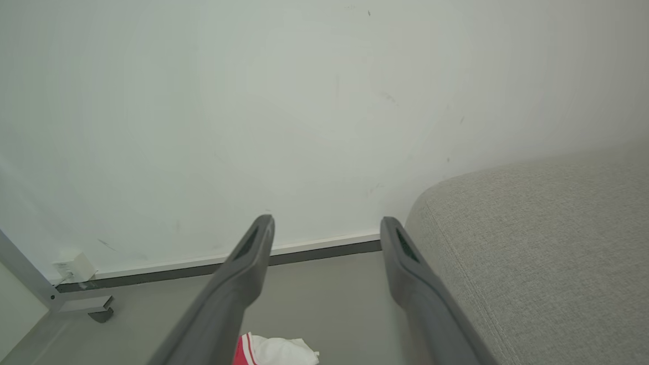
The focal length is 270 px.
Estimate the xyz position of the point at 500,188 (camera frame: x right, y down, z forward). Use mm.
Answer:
(238, 7, 356)

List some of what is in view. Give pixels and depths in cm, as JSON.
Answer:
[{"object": "seat", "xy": [558, 252], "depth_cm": 24.0}]

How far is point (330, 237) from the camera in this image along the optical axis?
78.5 centimetres

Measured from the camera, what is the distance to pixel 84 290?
903 mm

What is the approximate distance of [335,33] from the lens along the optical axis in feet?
1.841

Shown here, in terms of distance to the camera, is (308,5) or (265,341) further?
(308,5)

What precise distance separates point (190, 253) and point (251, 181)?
0.343m

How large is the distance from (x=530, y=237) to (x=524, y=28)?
48.9 centimetres

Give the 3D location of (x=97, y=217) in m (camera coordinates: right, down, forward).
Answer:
(-0.675, 0.104, 0.786)

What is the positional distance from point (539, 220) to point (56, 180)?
3.550 ft

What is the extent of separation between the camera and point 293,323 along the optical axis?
634 mm

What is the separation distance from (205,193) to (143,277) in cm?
42.7

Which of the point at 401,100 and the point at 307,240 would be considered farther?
the point at 307,240

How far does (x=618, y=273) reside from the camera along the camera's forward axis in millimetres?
201

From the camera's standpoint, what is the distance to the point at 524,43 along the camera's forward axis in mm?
547

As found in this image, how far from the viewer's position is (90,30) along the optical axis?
22.65 inches

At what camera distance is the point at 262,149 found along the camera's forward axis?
2.213 feet

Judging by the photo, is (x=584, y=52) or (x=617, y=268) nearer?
(x=617, y=268)
